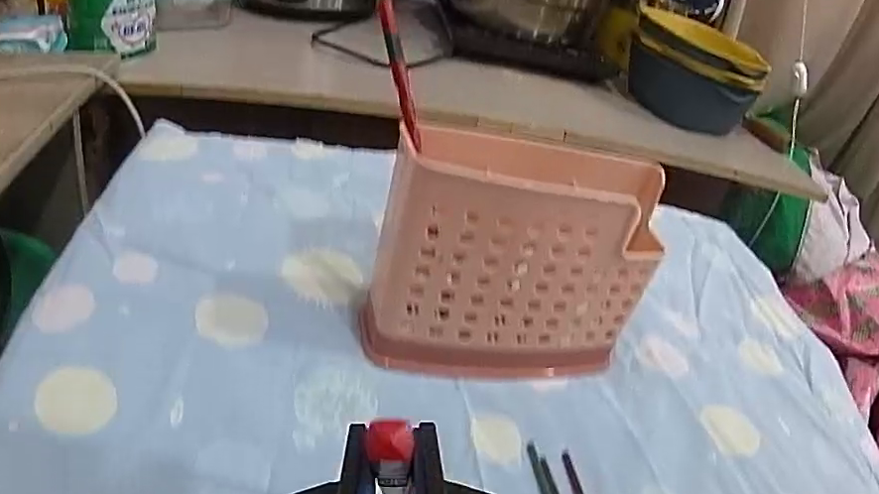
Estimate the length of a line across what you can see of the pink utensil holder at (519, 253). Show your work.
Actual size ≈ 15.9 cm
Edges: (496, 377), (535, 140)
Apparent size = √((535 − 496)² + (377 − 140)²) = 240 px
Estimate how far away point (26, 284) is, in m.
0.674
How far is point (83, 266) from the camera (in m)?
0.407
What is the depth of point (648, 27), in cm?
82.0
